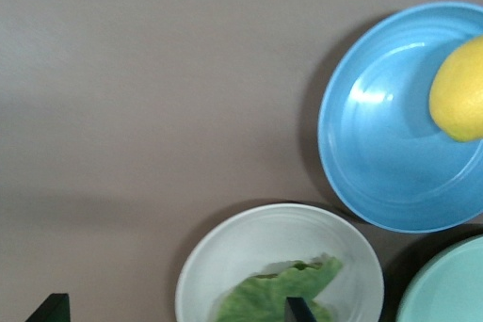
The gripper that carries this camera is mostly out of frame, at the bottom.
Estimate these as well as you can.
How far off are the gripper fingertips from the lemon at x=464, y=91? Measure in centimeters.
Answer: 26.6cm
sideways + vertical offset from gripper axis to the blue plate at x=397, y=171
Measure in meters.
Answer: 0.193m right, 0.051m up
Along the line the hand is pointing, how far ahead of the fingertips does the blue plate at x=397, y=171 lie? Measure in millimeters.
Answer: 179mm
